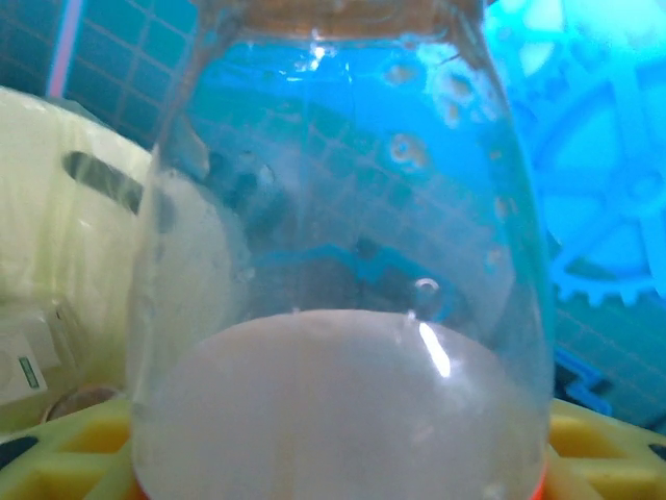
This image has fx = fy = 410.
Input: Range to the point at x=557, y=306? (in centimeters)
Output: 46.6 cm
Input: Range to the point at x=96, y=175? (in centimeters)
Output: 32.3 cm
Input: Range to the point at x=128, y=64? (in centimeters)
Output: 36.9 cm
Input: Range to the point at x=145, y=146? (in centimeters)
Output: 40.7 cm
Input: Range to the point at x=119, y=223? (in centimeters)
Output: 33.8 cm
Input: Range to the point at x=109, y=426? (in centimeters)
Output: 6.8 cm
